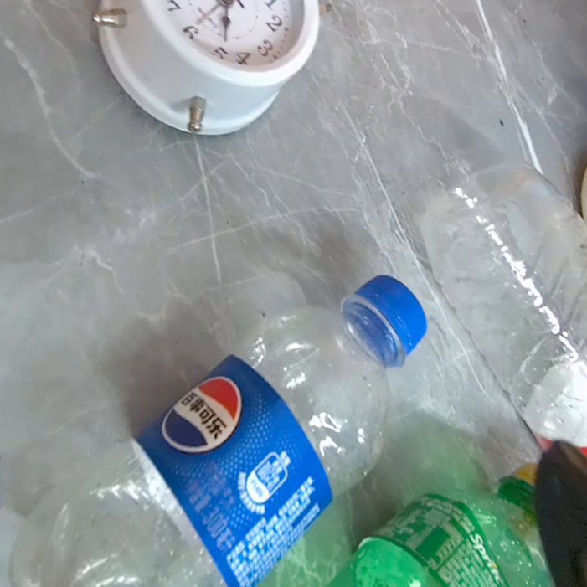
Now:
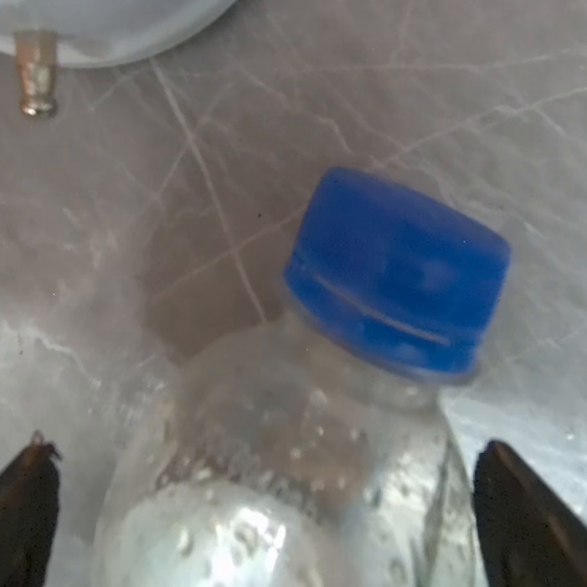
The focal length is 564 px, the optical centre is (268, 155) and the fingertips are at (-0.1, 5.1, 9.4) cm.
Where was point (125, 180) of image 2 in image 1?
[168, 187]
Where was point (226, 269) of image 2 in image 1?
[206, 244]
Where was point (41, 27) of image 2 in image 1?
[205, 99]
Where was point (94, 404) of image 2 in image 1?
[116, 304]
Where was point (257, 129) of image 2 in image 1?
[233, 184]
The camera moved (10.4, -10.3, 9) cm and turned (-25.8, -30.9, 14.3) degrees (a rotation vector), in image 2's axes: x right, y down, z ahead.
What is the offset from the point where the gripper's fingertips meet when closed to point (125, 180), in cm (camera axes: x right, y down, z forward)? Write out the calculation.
Same point in image 1: (168, 187)
Lens distortion: small
Corrected for the turn = (168, 187) rotated by (25.8, 30.9, -14.3) degrees = (466, -104)
Disparity in x = 466 − 125 = 341 px
Pixels from centre = 466 − 268 = 198 px
Depth = (focal length × move right − pixels from centre × move ahead) / disparity = (564 × 10.4 − 198 × 9) / 341 = (5865.6 − 1782) / 341 = 4083.6 / 341 = 12.0 cm
Right of the camera = (x − centre x) × depth / focal length = (125 − 268) × 12.0 / 564 = -3.0 cm
Down from the camera = (y − centre y) × depth / focal length = (180 − 155) × 12.0 / 564 = 0.5 cm
From the fingertips = (right, down, depth) − fingertips = (-3.0, 0.5, 12.0) − (-0.1, 5.1, 9.4) = (-2.9, -4.6, 2.6) cm
Between the fingers? no
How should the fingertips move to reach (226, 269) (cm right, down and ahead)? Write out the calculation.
Same point in image 1: (206, 244)
Lens distortion: small
Corrected for the turn = (206, 244) rotated by (25.8, 30.9, -14.3) degrees = (525, -53)
Disparity in y = -53 − 269 = -322 px
Pixels from centre = -53 − 155 = -208 px
Depth = (focal length × move down − pixels from centre × move ahead) / disparity = (564 × (-10.3) − (-208) × 9) / (-322) = (-5809.2 − (-1872)) / (-322) = -3937.2 / (-322) = 12.2 cm
Right of the camera ≈ -0.9 cm
Down from the camera ≈ 2.3 cm
From the fingertips = (right, down, depth) − fingertips = (-0.9, 2.3, 12.2) − (-0.1, 5.1, 9.4) = (-0.8, -2.8, 2.8) cm
Between the fingers? no
